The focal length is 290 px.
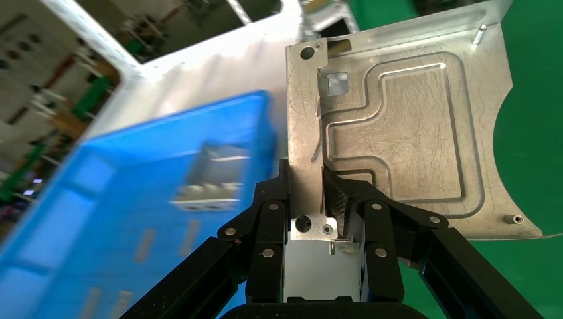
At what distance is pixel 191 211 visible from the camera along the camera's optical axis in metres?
0.367

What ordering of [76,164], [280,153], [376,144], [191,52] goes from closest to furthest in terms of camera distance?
[376,144] < [280,153] < [76,164] < [191,52]

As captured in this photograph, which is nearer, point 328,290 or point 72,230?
point 72,230

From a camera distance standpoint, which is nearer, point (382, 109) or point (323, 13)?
point (382, 109)

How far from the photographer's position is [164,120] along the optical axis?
41.3 centimetres

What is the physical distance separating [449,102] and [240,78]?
466 millimetres

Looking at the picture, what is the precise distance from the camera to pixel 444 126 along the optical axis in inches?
6.59

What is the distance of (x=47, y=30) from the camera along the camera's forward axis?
364.8 cm

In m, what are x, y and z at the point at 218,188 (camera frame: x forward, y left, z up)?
(0.352, 0.077, -0.031)

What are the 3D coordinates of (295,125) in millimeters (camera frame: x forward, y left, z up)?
(165, -7, 21)

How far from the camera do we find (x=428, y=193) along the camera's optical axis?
0.161 meters

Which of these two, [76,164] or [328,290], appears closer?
[76,164]

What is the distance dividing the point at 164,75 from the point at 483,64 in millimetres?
801

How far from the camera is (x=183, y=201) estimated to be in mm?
356

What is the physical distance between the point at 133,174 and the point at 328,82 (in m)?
0.412

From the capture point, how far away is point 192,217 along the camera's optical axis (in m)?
0.361

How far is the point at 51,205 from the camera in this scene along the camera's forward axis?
16.05 inches

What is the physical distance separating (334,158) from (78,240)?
1.403ft

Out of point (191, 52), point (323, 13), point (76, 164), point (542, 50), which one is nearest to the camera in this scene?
point (76, 164)

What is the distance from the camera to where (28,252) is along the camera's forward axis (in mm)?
370

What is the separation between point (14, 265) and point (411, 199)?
46.2cm

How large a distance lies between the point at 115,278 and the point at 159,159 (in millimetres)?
197

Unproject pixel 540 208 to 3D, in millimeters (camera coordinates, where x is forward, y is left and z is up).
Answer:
(417, -377, -66)
